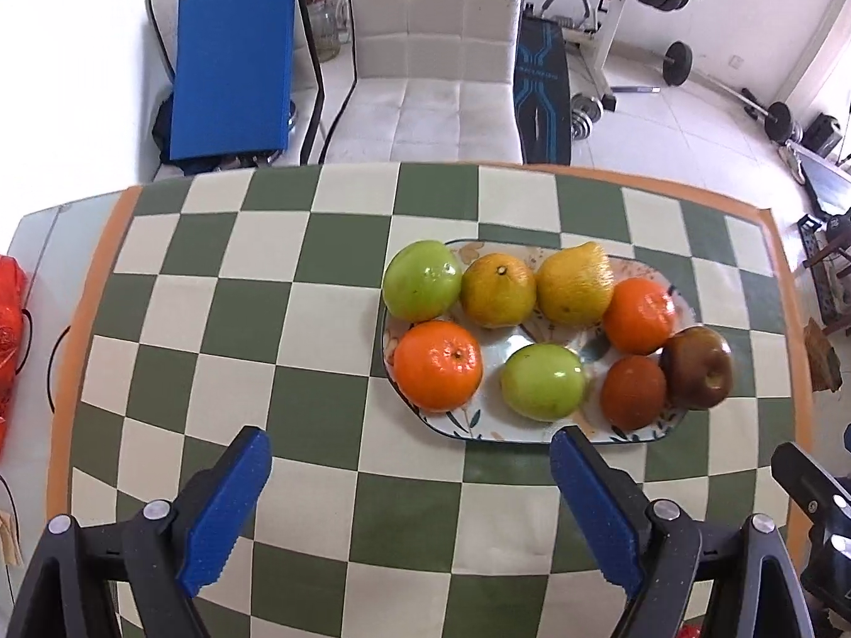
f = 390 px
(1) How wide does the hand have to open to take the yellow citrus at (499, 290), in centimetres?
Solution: 5.3 centimetres.
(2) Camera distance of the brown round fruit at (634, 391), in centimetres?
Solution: 23.2 centimetres.
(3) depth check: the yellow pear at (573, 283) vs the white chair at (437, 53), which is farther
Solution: The white chair.
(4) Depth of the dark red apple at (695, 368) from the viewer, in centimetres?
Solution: 21.3 centimetres.
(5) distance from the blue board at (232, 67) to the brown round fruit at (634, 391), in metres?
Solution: 0.895 metres.
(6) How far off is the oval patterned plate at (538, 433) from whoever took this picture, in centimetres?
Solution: 25.6 centimetres.
